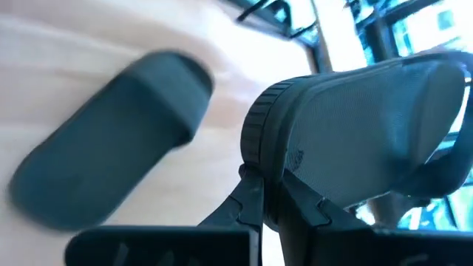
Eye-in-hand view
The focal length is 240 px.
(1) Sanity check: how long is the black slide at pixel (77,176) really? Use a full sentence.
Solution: The longest side of the black slide at pixel (77,176) is approximately 226 millimetres.
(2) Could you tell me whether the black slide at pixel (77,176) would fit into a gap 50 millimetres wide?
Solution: No
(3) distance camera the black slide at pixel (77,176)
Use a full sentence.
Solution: From the lens, the black slide at pixel (77,176) is about 182 millimetres away.
